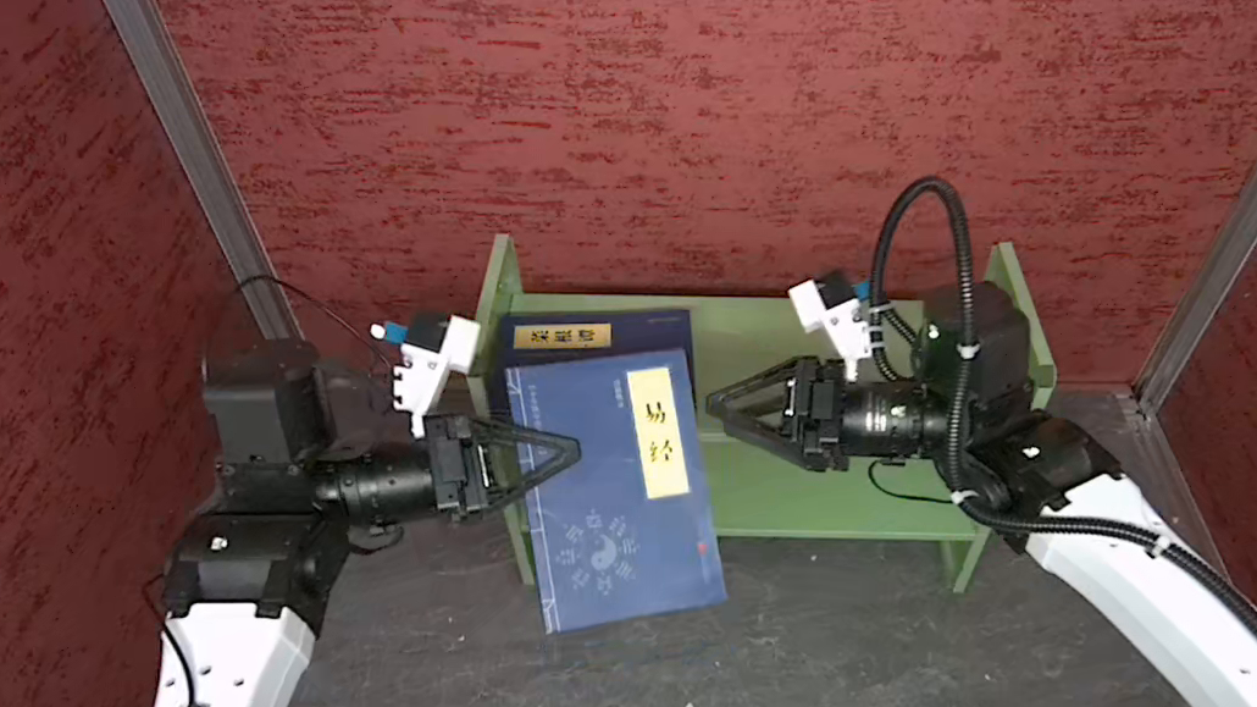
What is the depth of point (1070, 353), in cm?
122.9
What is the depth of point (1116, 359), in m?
1.244
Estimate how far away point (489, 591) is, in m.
1.024
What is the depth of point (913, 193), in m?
0.601
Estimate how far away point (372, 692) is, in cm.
94.7
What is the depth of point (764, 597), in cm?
102.6
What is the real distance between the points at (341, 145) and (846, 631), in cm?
78.4
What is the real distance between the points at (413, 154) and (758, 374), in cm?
58.1
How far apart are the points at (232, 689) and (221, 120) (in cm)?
77.4
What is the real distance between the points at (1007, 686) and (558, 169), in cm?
76.2
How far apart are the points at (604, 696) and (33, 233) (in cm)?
67.1
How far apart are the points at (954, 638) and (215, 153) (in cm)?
99.3
